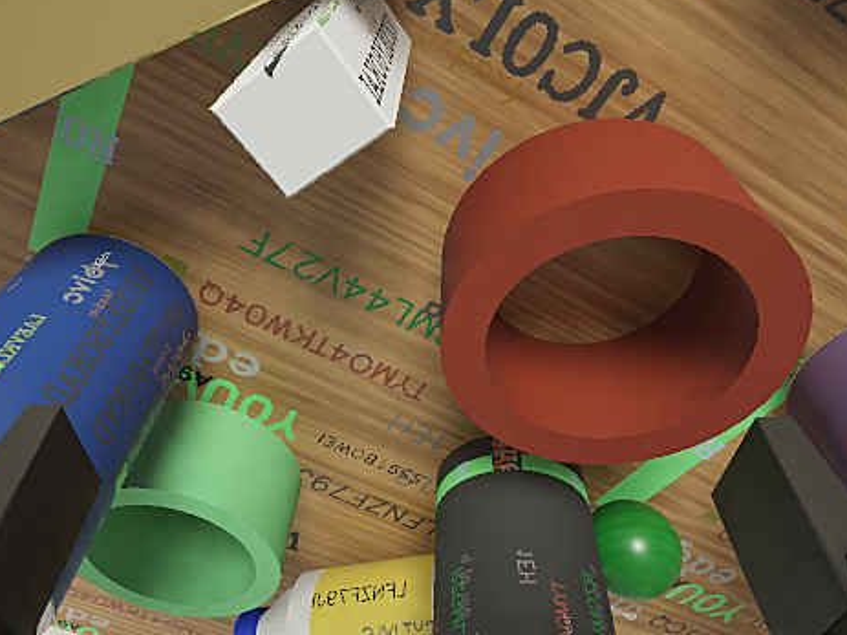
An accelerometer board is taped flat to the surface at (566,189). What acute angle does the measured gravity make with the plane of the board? 0°
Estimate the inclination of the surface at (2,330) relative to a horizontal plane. 90°
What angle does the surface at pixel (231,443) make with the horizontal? 90°
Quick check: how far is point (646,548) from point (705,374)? 10.3 centimetres
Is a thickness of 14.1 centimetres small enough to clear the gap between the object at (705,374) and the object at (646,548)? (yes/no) no
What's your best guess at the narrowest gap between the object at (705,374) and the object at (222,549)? 10.7 centimetres
